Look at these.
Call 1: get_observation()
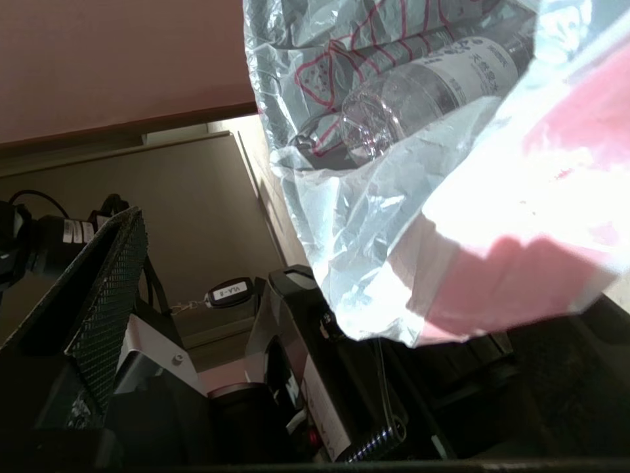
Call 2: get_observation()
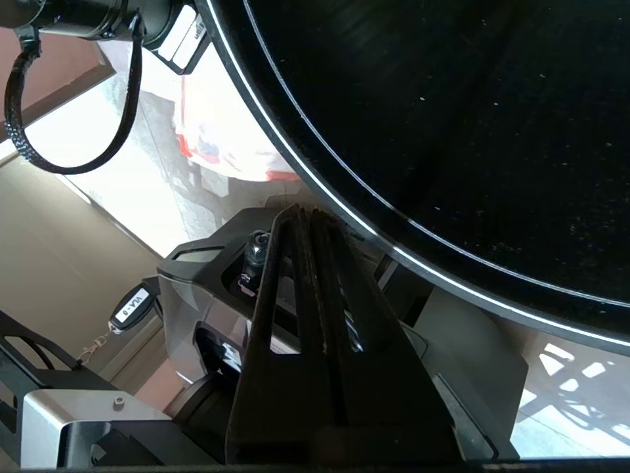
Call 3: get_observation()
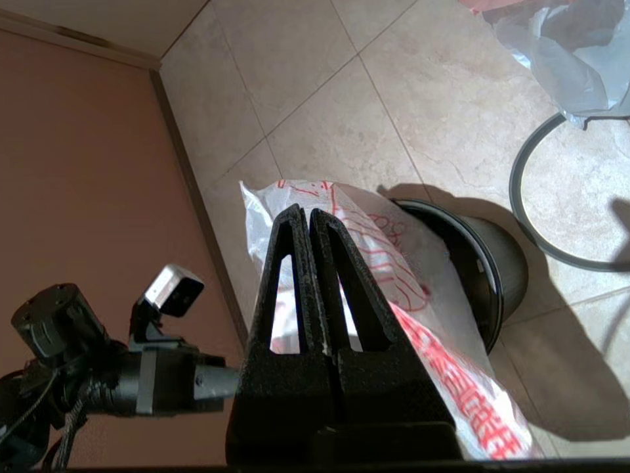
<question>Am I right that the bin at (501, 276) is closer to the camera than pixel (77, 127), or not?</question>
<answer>yes</answer>
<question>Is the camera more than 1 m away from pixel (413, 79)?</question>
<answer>no</answer>
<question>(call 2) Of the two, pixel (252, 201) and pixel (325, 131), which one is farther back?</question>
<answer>pixel (252, 201)</answer>
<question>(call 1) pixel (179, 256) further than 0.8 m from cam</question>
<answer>yes</answer>
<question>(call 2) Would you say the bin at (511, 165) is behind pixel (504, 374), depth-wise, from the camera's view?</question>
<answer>no</answer>
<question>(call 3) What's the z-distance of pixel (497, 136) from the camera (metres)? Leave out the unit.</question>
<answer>0.751</answer>
